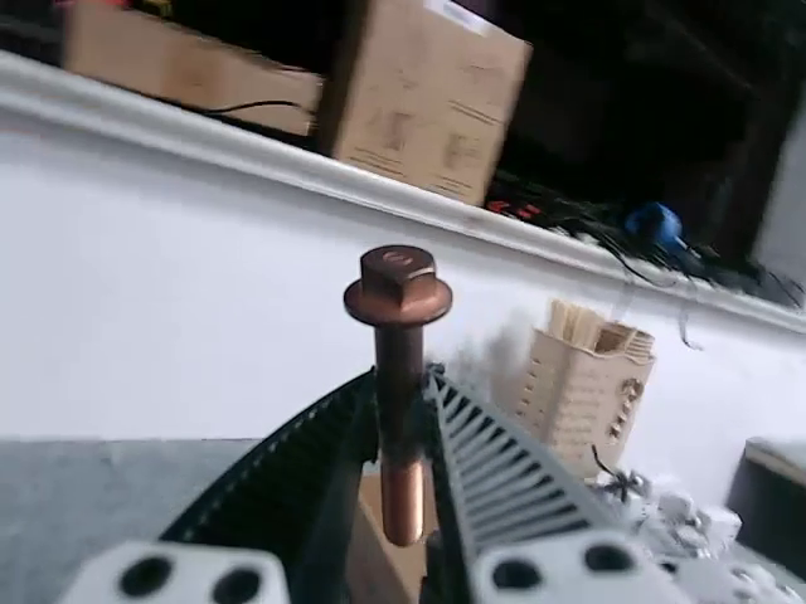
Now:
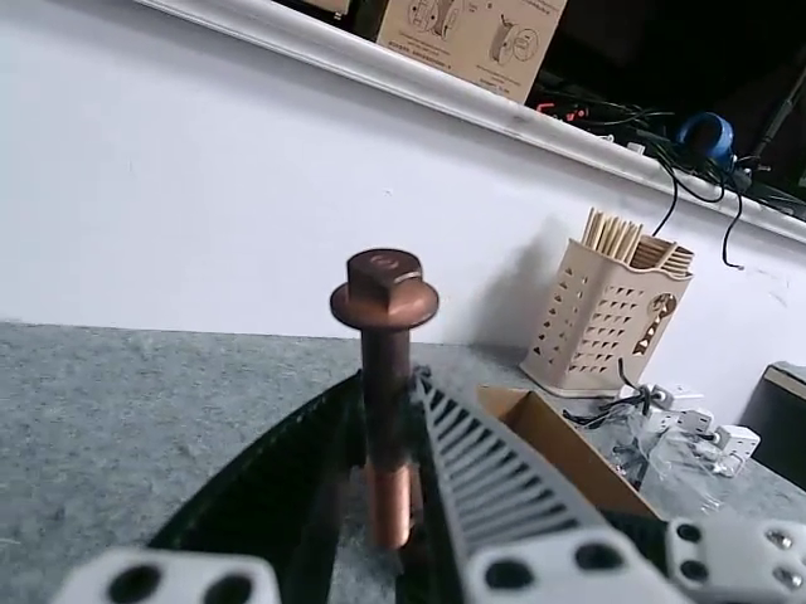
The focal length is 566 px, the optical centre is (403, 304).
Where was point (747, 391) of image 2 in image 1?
[728, 471]
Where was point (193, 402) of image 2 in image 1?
[156, 516]
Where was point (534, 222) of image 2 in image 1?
[498, 313]
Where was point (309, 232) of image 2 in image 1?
[277, 334]
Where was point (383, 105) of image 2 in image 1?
[346, 212]
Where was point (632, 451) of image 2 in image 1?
hidden
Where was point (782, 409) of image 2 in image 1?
[765, 487]
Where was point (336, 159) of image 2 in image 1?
[303, 263]
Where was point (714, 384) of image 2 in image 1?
[694, 465]
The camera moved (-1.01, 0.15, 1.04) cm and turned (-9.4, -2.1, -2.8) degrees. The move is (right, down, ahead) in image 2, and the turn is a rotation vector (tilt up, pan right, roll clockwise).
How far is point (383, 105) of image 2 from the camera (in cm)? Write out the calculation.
In image 1: (346, 212)
Lens distortion: small
With the camera's turn undone = (346, 212) rotated by (9.4, 2.1, 2.8) degrees = (372, 111)
Shift in x = 372 - 383 = -11 px
Pixels from centre = 372 - 403 = -31 px
Depth = (focal length * move right - pixels from centre * move ahead) / shift = (566 * (-1.01) - (-31) * 1.04) / (-11) = (-571.66 - (-32.24)) / (-11) = -539.42 / (-11) = 49.0 cm
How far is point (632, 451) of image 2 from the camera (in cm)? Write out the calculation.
In image 1: hidden, so can't triangulate
Estimated depth: about 52.9 cm
